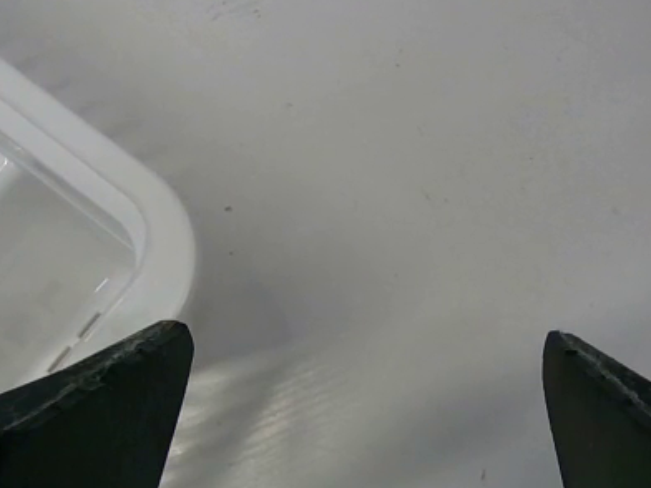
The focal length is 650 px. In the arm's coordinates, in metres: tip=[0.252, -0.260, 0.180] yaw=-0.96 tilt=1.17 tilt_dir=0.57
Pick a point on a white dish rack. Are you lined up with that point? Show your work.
White dish rack: pixel (20, 246)
Going straight down, the gripper lands at: (345, 401)
Error right in the image ~ -0.123 m
Error up in the image ~ 0.048 m
Image right, in the arm's axes = (cos(yaw), sin(yaw)) = (cos(-0.96), sin(-0.96)) = (0.574, -0.819)
Image up, in the arm's axes = (-sin(yaw), cos(yaw)) = (0.819, 0.574)
Move = error right * image right + error up * image up = -0.123 * (0.574, -0.819) + 0.048 * (0.819, 0.574) = (-0.031, 0.128) m
Goal = tip + move = (0.252, -0.260) + (-0.031, 0.128) = (0.221, -0.132) m
Distance to move = sqrt((-0.031)**2 + 0.128**2) = 0.132 m
Lined up (within 0.02 m)? 0.132 >= 0.02, so no
